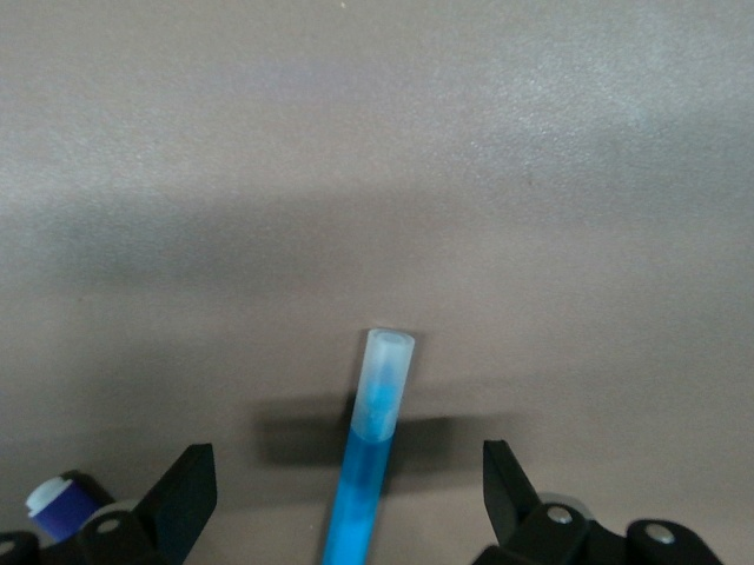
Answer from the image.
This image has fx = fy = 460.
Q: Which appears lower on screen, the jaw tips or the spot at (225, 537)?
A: the spot at (225, 537)
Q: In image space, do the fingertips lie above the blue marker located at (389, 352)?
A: no
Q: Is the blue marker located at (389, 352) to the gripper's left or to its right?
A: right
